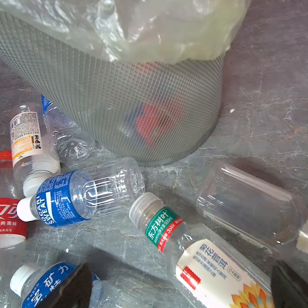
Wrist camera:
the flower-labelled bottle at column 219, row 281 side relative to gripper (left/right) ... right
end effector advance needed to reach the flower-labelled bottle at column 219, row 281 (centimetres) ... 5.2
